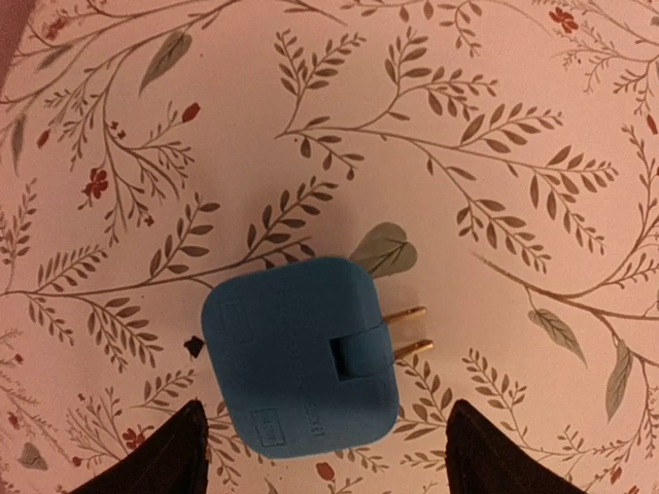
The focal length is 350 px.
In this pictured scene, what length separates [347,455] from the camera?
119 millimetres

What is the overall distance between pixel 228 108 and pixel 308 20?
0.048 m

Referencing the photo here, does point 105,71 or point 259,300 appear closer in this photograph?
point 259,300

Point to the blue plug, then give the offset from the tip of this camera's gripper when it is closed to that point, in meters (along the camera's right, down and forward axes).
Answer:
[301,355], offset (-0.008, -0.018, 0.010)

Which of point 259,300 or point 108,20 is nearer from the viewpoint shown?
point 259,300

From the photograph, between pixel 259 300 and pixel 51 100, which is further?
pixel 51 100

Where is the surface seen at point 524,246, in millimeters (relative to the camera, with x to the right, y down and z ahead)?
(73, 2, 116)

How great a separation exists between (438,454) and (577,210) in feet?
0.365

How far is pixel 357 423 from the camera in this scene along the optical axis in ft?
0.335

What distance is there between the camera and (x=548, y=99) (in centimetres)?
11.5

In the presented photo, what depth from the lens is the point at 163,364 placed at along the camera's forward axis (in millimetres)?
123

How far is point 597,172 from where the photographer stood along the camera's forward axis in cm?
11.4

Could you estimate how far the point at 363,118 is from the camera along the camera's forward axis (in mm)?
119

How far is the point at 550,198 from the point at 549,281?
0.105 feet

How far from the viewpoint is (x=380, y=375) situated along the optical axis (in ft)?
0.336

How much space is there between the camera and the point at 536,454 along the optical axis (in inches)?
4.51

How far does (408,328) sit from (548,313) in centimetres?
5.7

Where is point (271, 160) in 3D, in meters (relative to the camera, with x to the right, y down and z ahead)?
(-0.019, -0.029, 0.121)
